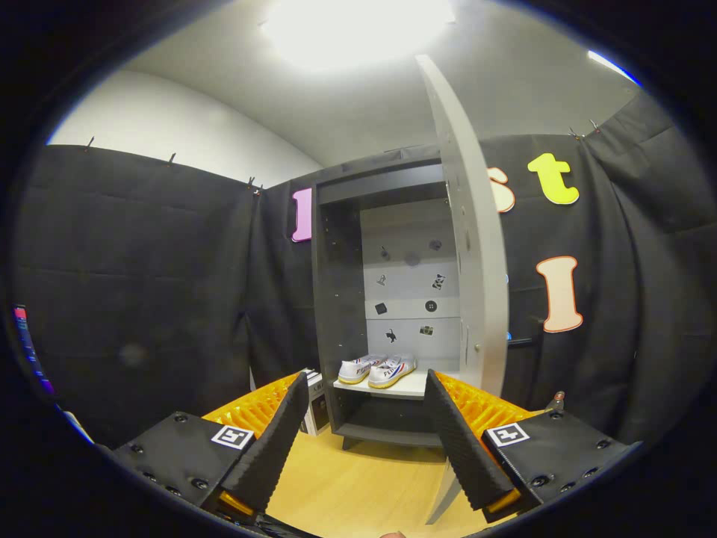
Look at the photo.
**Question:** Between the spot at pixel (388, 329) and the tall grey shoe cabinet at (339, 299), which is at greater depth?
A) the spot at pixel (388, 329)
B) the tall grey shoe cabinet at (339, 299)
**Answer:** A)

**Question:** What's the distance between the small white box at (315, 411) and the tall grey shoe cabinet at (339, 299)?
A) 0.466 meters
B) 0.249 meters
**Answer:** A)

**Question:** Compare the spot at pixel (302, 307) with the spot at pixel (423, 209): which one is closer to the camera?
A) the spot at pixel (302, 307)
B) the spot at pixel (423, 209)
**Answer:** B)

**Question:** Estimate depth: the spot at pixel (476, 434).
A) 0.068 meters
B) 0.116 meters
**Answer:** A)

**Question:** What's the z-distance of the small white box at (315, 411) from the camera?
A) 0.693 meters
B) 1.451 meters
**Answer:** A)

